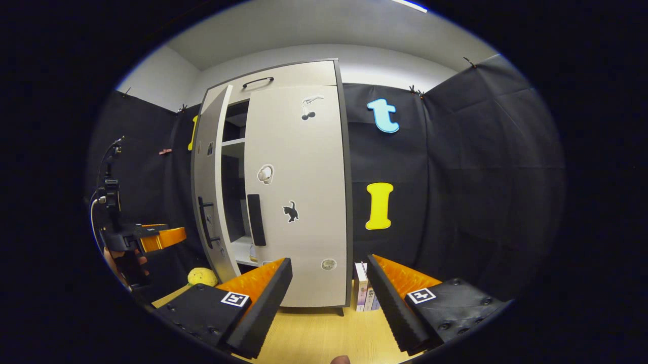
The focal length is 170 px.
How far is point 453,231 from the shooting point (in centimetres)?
68.5

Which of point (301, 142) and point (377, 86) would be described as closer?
point (301, 142)

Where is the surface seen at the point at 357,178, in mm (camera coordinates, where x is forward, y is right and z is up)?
(964, 204, 25)

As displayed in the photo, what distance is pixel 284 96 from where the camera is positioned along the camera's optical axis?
40.0cm

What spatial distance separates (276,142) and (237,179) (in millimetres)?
462

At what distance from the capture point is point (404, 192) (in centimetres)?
96.1

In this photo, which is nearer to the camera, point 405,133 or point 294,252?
point 294,252

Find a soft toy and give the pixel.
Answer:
[202,277]

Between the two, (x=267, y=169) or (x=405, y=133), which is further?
(x=405, y=133)

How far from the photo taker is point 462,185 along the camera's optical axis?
0.66 meters

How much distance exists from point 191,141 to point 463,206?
174.8cm

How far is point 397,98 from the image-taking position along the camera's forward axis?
3.202 ft

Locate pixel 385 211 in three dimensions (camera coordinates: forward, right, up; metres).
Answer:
(0.962, 0.392, -0.210)

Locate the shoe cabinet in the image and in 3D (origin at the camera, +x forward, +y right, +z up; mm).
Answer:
(283, 192), at (397, -101, -30)

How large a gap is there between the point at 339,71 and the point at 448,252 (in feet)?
3.86

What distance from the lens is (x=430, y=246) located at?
854 mm

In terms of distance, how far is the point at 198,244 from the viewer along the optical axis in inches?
32.20

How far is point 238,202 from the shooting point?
0.72 m

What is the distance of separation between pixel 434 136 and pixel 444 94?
14.30 inches

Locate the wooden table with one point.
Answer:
(314, 334)
